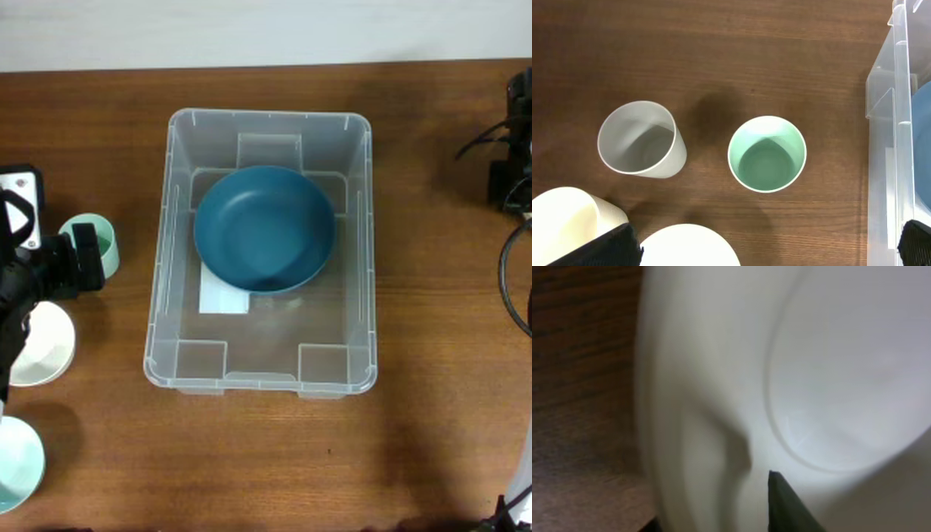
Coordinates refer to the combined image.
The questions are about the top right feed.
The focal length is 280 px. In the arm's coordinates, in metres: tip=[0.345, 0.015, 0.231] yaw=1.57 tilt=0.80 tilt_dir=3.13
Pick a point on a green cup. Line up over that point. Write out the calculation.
Green cup: at (766, 153)
Where the gripper would land: (768, 238)
Error right in the image: about -0.005 m
Error up in the image: about 0.103 m
Image right, in the arm's axes = (cos(yaw), sin(yaw)) = (cos(1.57), sin(1.57)) = (0.001, 1.000)
Image up, in the arm's axes = (-sin(yaw), cos(yaw)) = (-1.000, 0.001)
Move = error right * image right + error up * image up = -0.005 * (0.001, 1.000) + 0.103 * (-1.000, 0.001) = (-0.103, -0.005) m
New position = tip + move = (0.345, 0.015) + (-0.103, -0.005) = (0.242, 0.010) m
Distance to move = sqrt((-0.103)^2 + (-0.005)^2) = 0.103 m
Lined up already (within 0.02 m)? 0.103 >= 0.02, so no
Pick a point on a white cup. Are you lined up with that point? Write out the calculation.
White cup: at (639, 139)
Where the gripper would land: (768, 238)
Error right in the image: about -0.159 m
Error up in the image: about 0.111 m
Image right, in the arm's axes = (cos(yaw), sin(yaw)) = (cos(1.57), sin(1.57)) = (0.001, 1.000)
Image up, in the arm's axes = (-sin(yaw), cos(yaw)) = (-1.000, 0.001)
Move = error right * image right + error up * image up = -0.159 * (0.001, 1.000) + 0.111 * (-1.000, 0.001) = (-0.111, -0.159) m
New position = tip + move = (0.345, 0.015) + (-0.111, -0.159) = (0.234, -0.144) m
Distance to move = sqrt((-0.111)^2 + (-0.159)^2) = 0.194 m
Lined up (within 0.02 m)? 0.194 >= 0.02, so no
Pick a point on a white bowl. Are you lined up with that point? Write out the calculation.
White bowl: at (684, 259)
Where the gripper would land: (768, 238)
Error right in the image: about -0.094 m
Error up in the image: about -0.023 m
Image right, in the arm's axes = (cos(yaw), sin(yaw)) = (cos(1.57), sin(1.57)) = (0.001, 1.000)
Image up, in the arm's axes = (-sin(yaw), cos(yaw)) = (-1.000, 0.001)
Move = error right * image right + error up * image up = -0.094 * (0.001, 1.000) + (-0.023) * (-1.000, 0.001) = (0.023, -0.094) m
New position = tip + move = (0.345, 0.015) + (0.023, -0.094) = (0.368, -0.079) m
Distance to move = sqrt(0.023^2 + (-0.094)^2) = 0.097 m
Lined up (within 0.02 m)? 0.097 >= 0.02, so no
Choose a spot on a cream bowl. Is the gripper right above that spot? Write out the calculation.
Cream bowl: at (553, 236)
Where the gripper would land: (768, 238)
Error right in the image: about -0.222 m
Error up in the image: about -0.001 m
Image right, in the arm's axes = (cos(yaw), sin(yaw)) = (cos(1.57), sin(1.57)) = (0.001, 1.000)
Image up, in the arm's axes = (-sin(yaw), cos(yaw)) = (-1.000, 0.001)
Move = error right * image right + error up * image up = -0.222 * (0.001, 1.000) + (-0.001) * (-1.000, 0.001) = (0.001, -0.222) m
New position = tip + move = (0.345, 0.015) + (0.001, -0.222) = (0.346, -0.207) m
Distance to move = sqrt(0.001^2 + (-0.222)^2) = 0.222 m
Lined up (within 0.02 m)? 0.222 >= 0.02, so no
